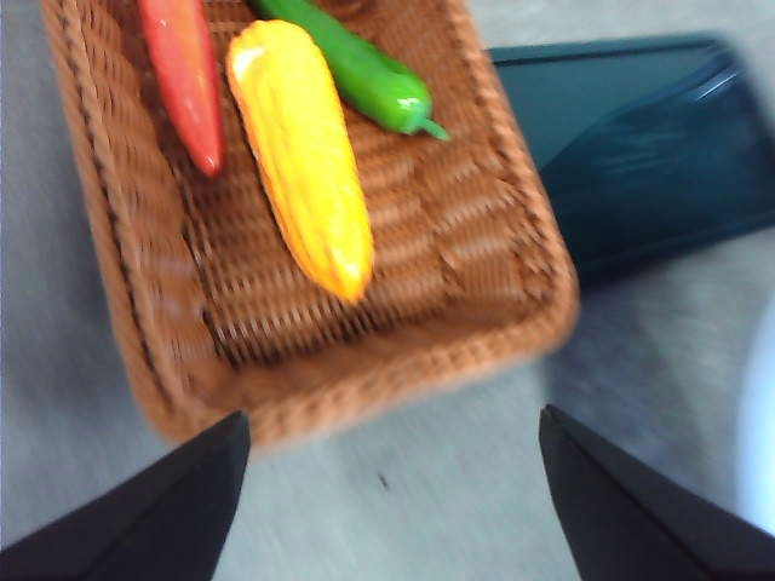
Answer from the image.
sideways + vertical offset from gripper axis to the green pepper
1.2 cm left and 7.2 cm up in the gripper's frame.

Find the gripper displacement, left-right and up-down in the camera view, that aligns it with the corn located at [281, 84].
Move 5.4 cm left and 7.1 cm up to align with the corn.

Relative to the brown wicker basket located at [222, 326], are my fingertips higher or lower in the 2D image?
In the 2D image, the fingertips appear lower than the brown wicker basket located at [222, 326].

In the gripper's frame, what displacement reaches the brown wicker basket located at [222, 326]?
In the end effector's own frame, reaching the brown wicker basket located at [222, 326] takes a move of 8.4 cm left, 3.6 cm down and 13.4 cm forward.

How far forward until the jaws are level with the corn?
About 16.8 cm.

